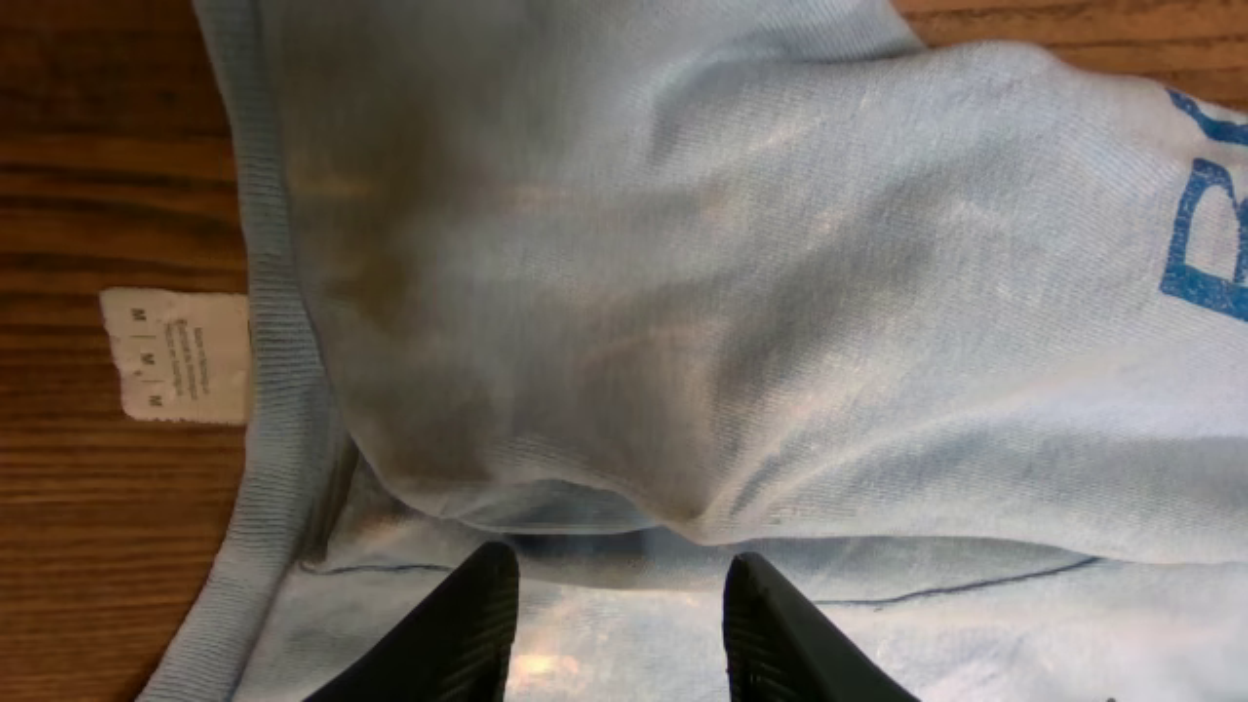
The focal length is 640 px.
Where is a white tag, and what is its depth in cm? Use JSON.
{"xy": [176, 330], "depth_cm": 11.5}
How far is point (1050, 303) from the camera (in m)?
0.116
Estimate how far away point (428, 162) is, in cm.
10.6
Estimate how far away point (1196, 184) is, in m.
0.114
